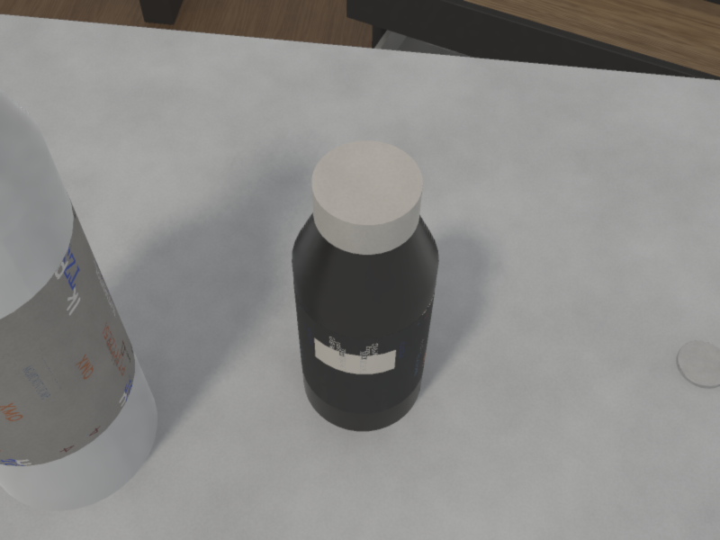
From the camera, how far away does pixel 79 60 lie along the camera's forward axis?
420 mm

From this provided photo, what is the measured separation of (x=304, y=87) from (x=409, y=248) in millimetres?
195

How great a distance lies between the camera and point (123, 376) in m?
0.264

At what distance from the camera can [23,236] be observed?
190mm

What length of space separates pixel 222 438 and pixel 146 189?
0.125 meters

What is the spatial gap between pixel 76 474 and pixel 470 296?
0.162 metres

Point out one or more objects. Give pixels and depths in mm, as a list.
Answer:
- coin (699, 364): 323 mm

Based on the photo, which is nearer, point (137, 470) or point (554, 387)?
point (137, 470)

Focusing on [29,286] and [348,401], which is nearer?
[29,286]

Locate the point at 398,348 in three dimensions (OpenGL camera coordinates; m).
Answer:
(0.012, -0.024, -0.263)

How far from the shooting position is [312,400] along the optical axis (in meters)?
0.308

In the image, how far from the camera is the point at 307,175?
37.8 cm

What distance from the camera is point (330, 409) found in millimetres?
300

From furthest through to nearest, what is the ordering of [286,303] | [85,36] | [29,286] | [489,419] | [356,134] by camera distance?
[85,36] → [356,134] → [286,303] → [489,419] → [29,286]

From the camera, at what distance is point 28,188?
0.189m

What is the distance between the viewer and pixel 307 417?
1.019ft

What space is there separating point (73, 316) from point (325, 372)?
0.288ft

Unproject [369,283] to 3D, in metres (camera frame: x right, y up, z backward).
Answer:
(0.003, -0.004, -0.237)
